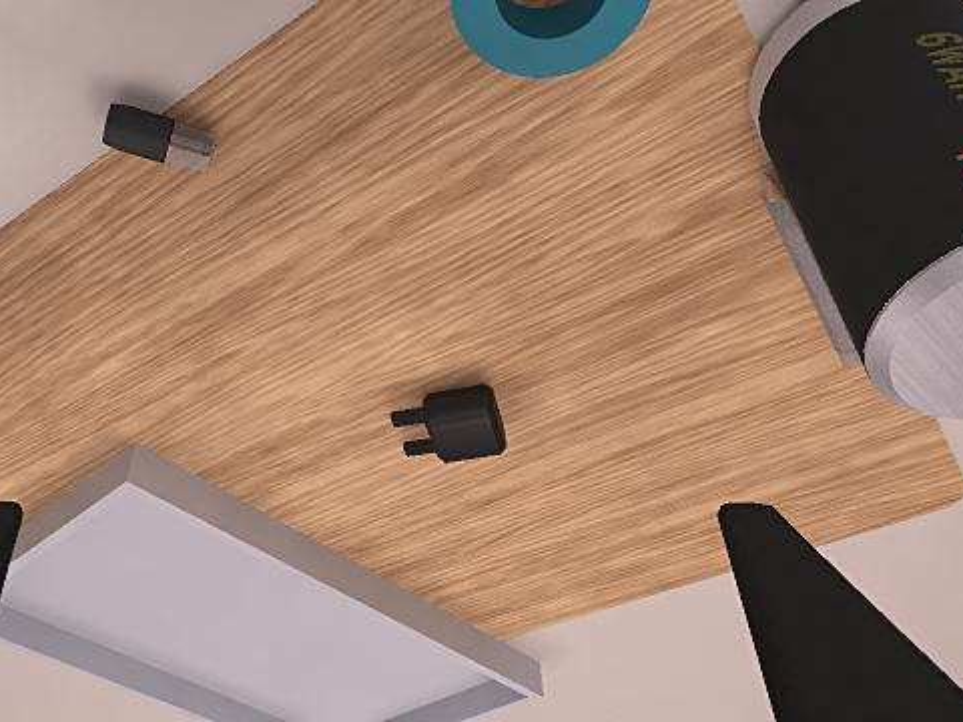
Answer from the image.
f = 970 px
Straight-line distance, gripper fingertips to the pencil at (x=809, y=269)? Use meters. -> 0.29 m
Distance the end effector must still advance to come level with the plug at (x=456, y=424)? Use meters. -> 0.19 m
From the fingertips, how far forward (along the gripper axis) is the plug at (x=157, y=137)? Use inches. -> 8 in
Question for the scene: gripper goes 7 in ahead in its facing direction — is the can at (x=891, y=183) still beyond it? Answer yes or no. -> No
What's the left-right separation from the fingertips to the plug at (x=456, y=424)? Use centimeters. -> 4 cm right
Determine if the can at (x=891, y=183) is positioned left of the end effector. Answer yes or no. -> No
